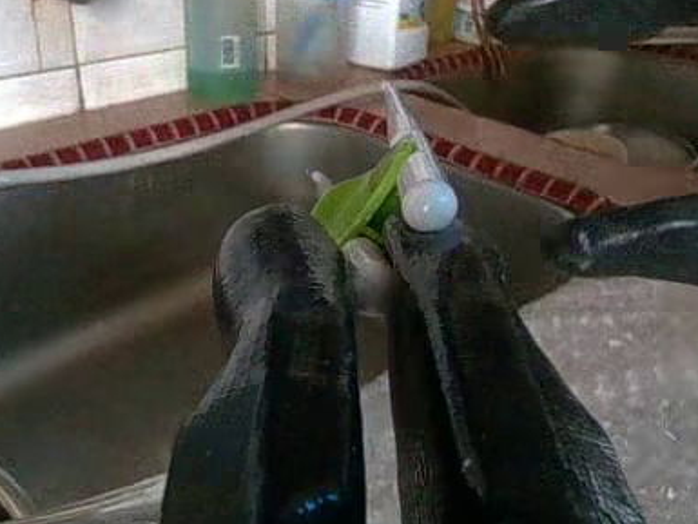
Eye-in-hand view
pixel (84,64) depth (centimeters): 56.8
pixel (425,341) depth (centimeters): 7.7
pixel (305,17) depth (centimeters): 63.2
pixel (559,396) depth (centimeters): 6.9
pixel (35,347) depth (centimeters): 51.9
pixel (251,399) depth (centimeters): 6.7
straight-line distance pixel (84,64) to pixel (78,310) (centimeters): 19.8
